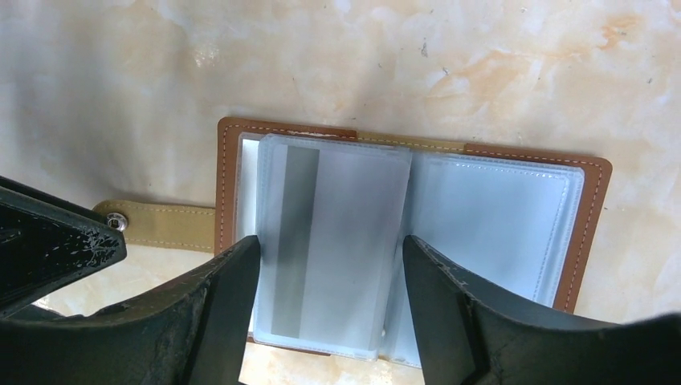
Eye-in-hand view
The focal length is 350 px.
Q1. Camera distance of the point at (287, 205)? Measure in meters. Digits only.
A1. 0.141

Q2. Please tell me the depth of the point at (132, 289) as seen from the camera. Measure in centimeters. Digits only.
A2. 16.9

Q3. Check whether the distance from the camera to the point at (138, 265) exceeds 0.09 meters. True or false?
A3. True.

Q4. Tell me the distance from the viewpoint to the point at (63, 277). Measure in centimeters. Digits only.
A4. 12.2

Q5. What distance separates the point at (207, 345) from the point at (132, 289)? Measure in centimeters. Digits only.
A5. 10.7

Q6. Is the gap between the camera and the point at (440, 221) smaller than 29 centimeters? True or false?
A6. True.

